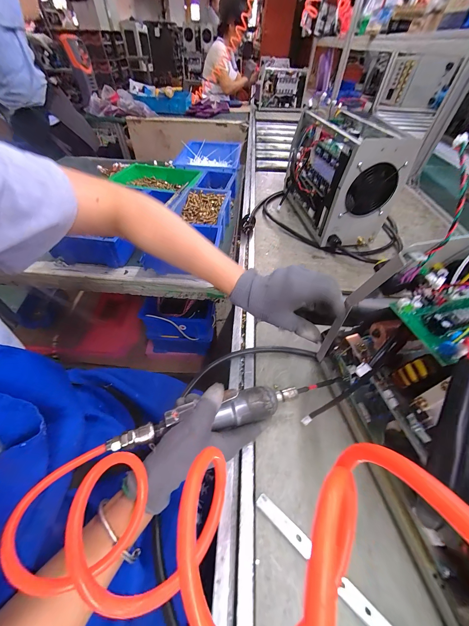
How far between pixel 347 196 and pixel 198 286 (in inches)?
15.59

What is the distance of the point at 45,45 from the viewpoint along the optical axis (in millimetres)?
1367

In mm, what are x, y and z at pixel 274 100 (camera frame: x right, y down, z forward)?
(315, -1657, 1805)

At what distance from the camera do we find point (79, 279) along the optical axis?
1.584 ft

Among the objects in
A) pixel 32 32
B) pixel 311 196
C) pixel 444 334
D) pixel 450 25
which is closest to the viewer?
pixel 444 334

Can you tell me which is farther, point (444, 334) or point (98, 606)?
point (444, 334)

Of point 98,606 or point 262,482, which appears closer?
point 98,606

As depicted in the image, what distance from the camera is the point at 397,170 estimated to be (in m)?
0.488

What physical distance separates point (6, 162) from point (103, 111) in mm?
1932

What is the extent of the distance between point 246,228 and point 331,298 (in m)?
0.440

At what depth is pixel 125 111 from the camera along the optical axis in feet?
5.039

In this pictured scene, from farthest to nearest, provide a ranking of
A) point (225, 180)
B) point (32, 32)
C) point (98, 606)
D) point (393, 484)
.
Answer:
point (32, 32) > point (225, 180) > point (393, 484) > point (98, 606)

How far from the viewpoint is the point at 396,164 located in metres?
0.475

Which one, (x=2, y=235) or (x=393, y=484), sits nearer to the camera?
(x=2, y=235)

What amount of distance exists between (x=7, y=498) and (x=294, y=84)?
245.2cm

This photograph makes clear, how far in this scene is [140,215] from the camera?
0.301 m

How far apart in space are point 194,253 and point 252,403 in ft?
0.701

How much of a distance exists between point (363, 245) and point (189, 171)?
22.62 inches

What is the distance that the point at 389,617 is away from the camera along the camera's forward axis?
0.732 ft

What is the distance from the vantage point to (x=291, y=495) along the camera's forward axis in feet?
0.931

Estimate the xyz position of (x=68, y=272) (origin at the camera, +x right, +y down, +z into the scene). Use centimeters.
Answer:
(-35.0, -8.6, 48.7)

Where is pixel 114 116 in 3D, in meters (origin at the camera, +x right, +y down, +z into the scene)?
(-0.800, -1.308, 1.545)

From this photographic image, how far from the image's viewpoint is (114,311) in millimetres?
834
